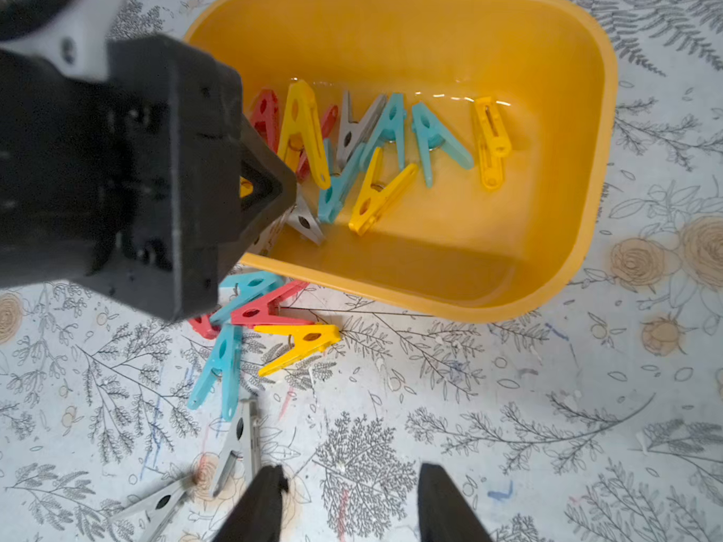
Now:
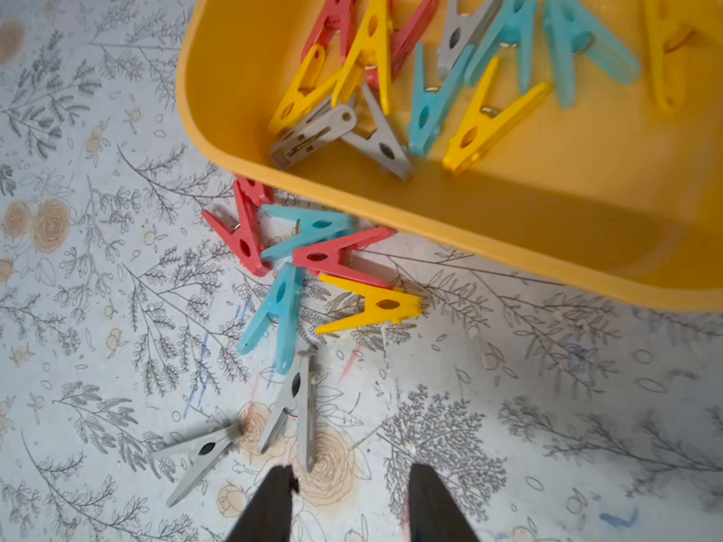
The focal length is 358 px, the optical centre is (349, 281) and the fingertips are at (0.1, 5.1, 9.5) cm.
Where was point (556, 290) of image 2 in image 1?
[436, 320]
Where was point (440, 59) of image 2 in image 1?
[338, 154]
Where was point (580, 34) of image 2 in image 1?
[434, 136]
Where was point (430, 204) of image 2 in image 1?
[340, 261]
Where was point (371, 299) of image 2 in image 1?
[298, 335]
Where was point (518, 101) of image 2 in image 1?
[398, 177]
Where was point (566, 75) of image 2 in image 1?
[426, 164]
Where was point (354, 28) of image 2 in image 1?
[276, 131]
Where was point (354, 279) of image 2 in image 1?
[282, 324]
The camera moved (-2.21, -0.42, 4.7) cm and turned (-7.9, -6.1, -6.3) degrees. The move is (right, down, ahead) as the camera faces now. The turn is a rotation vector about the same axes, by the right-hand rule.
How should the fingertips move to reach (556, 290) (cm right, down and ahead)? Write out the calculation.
In image 1: (436, 320)
Lens distortion: small
Corrected for the turn = (436, 320) rotated by (7.9, 6.1, 6.3) degrees = (475, 283)
Parallax in x = 475 − 556 = -81 px
Pixels from centre = 475 − 349 = 126 px
Depth = (focal length × move right − pixels from centre × move ahead) ÷ parallax = (358 × (-2.21) − 126 × 4.7) ÷ (-81) = (-791.18 − 592.2) ÷ (-81) = -1383.38 ÷ (-81) = 17.1 cm
Right of the camera = (x − centre x) × depth ÷ focal length = (556 − 349) × 17.1 ÷ 358 = 9.9 cm
Down from the camera = (y − centre y) × depth ÷ focal length = (290 − 281) × 17.1 ÷ 358 = 0.4 cm
From the fingertips = (right, down, depth) − fingertips = (9.9, 0.4, 17.1) − (0.1, 5.1, 9.5) = (9.8, -4.7, 7.6) cm
If I closed now, would that point be between the fingertips? no
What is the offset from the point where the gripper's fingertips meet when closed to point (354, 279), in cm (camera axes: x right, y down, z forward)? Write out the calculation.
In image 1: (282, 324)
Lens distortion: small
Corrected for the turn = (282, 324) rotated by (7.9, 6.1, 6.3) degrees = (320, 269)
Parallax in x = 320 − 354 = -34 px
Pixels from centre = 320 − 349 = -29 px
Depth = (focal length × move right − pixels from centre × move ahead) ÷ parallax = (358 × (-2.21) − (-29) × 4.7) ÷ (-34) = (-791.18 − (-136.3)) ÷ (-34) = -654.88 ÷ (-34) = 19.3 cm
Right of the camera = (x − centre x) × depth ÷ focal length = (354 − 349) × 19.3 ÷ 358 = 0.3 cm
Down from the camera = (y − centre y) × depth ÷ focal length = (279 − 281) × 19.3 ÷ 358 = -0.1 cm
From the fingertips = (right, down, depth) − fingertips = (0.3, -0.1, 19.3) − (0.1, 5.1, 9.5) = (0.2, -5.2, 9.8) cm
If I closed now, would that point be between the fingertips? no
